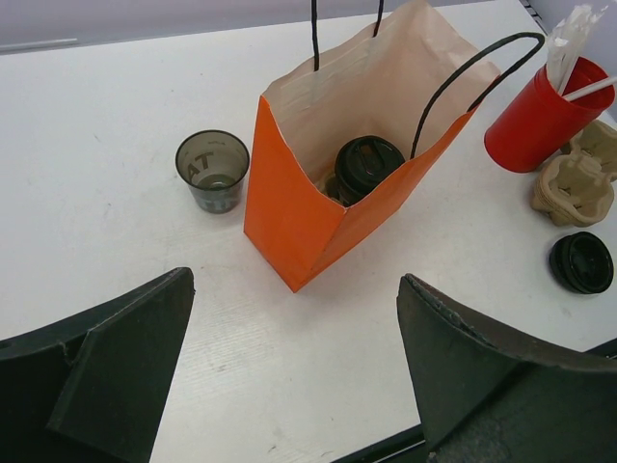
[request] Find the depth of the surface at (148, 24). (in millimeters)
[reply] 653
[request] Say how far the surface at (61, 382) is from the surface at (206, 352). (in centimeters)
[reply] 40.8
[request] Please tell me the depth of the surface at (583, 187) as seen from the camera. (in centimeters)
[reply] 59.0
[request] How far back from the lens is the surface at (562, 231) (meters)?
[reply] 0.599
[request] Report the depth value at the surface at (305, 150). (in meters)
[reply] 0.423
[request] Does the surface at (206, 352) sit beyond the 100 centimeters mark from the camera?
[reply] no
